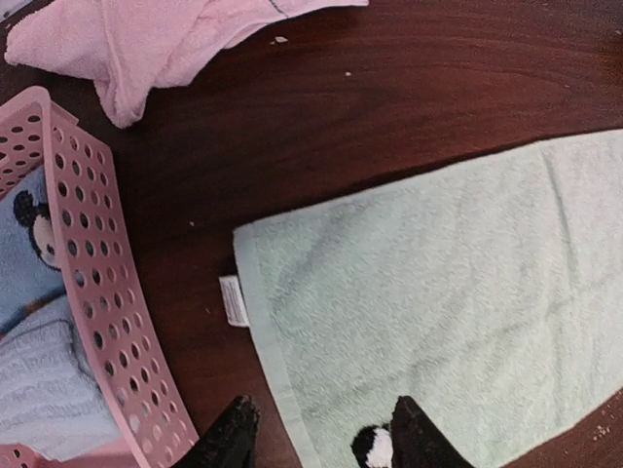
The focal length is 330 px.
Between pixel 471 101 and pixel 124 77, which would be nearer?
pixel 124 77

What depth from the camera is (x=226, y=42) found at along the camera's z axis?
0.553 feet

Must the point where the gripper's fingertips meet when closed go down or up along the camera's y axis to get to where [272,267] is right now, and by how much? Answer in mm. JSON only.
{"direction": "up", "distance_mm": 38}

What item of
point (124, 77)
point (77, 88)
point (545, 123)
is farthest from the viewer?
point (545, 123)

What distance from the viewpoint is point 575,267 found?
8.45 inches

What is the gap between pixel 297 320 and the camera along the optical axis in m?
0.20

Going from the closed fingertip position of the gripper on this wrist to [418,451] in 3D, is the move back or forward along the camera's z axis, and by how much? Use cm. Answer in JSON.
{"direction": "back", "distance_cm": 3.0}

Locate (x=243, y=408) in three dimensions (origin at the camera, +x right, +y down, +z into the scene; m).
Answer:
(-0.021, 0.046, 0.083)

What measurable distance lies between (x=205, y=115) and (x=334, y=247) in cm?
12.1

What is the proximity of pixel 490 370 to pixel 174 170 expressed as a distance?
0.26 m

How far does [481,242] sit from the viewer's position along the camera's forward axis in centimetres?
20.8

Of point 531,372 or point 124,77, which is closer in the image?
point 124,77

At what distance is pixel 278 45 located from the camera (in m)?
0.20

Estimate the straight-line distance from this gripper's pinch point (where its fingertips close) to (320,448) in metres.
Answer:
0.14

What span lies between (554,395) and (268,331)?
249 millimetres

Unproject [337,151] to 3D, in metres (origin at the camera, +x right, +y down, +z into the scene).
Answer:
(0.011, -0.059, 0.203)

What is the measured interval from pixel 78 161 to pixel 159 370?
13.1cm

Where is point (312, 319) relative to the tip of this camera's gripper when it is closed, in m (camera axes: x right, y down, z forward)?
(-0.005, -0.006, 0.108)

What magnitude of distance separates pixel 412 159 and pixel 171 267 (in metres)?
0.17

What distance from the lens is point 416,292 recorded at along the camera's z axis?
206 mm

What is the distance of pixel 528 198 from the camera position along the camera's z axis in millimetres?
211

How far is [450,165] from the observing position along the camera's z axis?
20.8 cm

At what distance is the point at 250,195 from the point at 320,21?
5.48 inches

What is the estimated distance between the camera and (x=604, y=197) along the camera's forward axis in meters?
0.22

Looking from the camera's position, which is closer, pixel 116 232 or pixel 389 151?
pixel 116 232

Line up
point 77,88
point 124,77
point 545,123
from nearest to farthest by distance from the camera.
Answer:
point 124,77, point 77,88, point 545,123

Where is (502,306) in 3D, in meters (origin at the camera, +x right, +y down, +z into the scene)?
(0.133, 0.045, 0.210)
